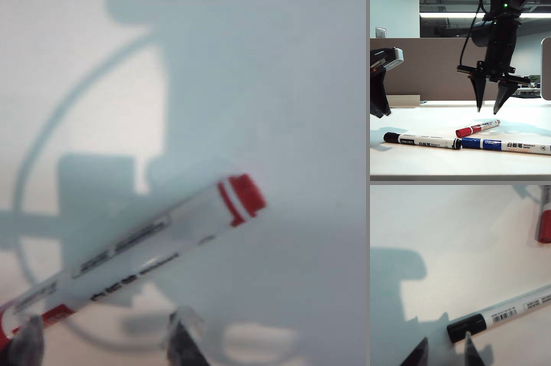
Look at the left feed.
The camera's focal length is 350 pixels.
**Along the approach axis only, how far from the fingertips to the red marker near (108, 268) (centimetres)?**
2.7 cm

